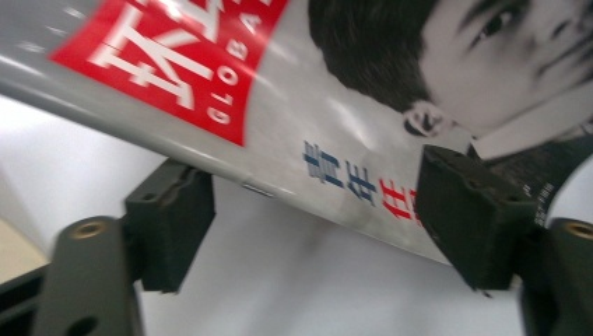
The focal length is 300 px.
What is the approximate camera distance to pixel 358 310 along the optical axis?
169mm

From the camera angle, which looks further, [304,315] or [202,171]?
[304,315]

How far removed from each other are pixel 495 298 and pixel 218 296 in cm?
16.2

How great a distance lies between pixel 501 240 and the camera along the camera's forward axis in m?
0.076

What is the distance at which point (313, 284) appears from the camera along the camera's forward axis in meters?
0.174

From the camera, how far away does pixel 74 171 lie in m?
0.201

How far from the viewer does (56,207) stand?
0.609 feet

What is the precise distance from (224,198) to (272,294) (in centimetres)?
6.8

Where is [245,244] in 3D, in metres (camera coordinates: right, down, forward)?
(-0.031, 0.046, 0.183)

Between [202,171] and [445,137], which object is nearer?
[202,171]

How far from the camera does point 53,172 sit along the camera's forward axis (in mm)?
199

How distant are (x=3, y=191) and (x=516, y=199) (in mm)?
262

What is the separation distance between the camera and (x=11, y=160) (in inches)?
7.92

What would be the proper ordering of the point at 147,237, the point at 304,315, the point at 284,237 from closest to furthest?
the point at 147,237 < the point at 304,315 < the point at 284,237

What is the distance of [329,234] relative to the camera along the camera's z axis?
19.1cm

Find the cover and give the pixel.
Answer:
(350, 105)

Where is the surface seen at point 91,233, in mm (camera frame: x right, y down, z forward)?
(-45, 14, 66)

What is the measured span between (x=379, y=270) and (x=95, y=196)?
18.4 centimetres
